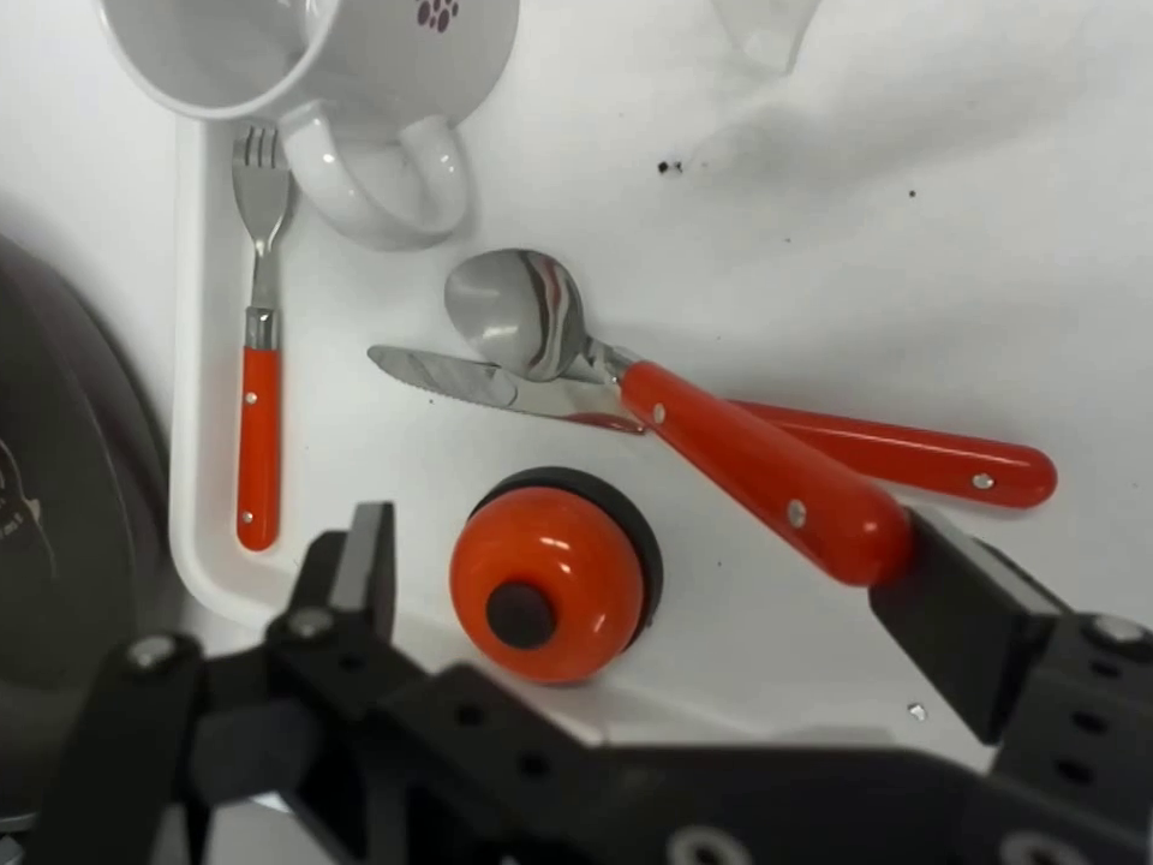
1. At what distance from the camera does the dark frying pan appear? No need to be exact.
47 centimeters
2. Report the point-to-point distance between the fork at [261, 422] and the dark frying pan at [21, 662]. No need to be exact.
23 centimeters
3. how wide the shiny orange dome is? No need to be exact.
6 centimeters
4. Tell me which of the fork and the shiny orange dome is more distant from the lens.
the fork
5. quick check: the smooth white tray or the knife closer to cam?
the knife
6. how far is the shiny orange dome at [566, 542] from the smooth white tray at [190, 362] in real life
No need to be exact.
17 centimeters
